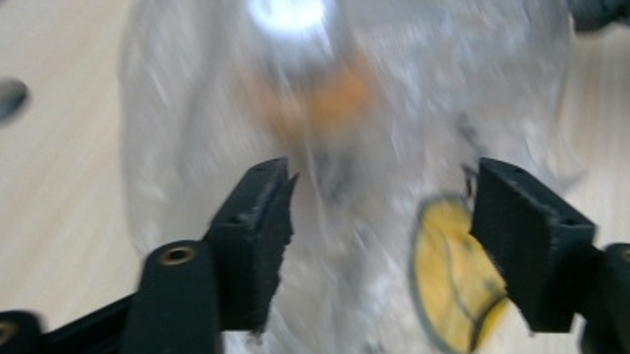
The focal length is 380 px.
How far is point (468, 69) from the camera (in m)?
0.29
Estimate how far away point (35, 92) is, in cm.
31.4
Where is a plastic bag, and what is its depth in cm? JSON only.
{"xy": [292, 80], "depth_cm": 13.9}
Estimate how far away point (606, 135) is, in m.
0.29
